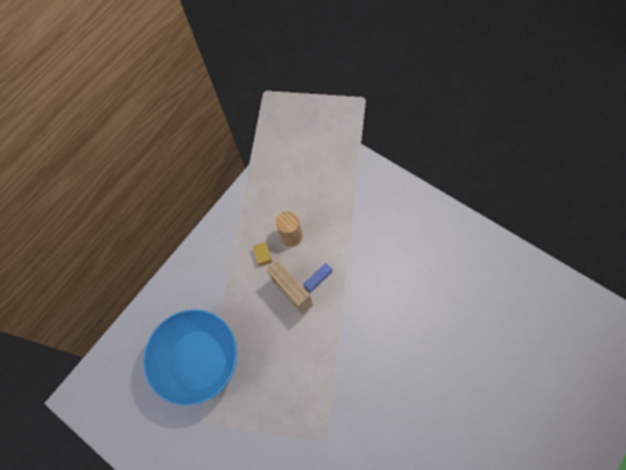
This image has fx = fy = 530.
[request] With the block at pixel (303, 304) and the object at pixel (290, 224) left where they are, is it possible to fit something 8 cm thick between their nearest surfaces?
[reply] no
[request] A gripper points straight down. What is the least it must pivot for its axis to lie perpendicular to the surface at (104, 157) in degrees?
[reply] 90 degrees
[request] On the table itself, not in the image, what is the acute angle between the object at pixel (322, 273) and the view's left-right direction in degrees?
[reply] 44 degrees
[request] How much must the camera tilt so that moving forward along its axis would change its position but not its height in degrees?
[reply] 68 degrees
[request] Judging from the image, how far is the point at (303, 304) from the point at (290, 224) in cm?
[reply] 14 cm
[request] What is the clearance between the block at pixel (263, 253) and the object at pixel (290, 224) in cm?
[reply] 3 cm
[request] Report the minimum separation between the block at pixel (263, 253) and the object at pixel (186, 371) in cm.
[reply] 12 cm
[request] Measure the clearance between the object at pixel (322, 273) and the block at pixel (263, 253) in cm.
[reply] 7 cm
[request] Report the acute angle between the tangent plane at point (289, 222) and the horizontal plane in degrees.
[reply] 0 degrees
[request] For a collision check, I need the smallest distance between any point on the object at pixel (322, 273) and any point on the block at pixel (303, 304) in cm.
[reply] 1 cm
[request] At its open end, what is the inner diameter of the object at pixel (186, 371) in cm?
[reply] 14 cm
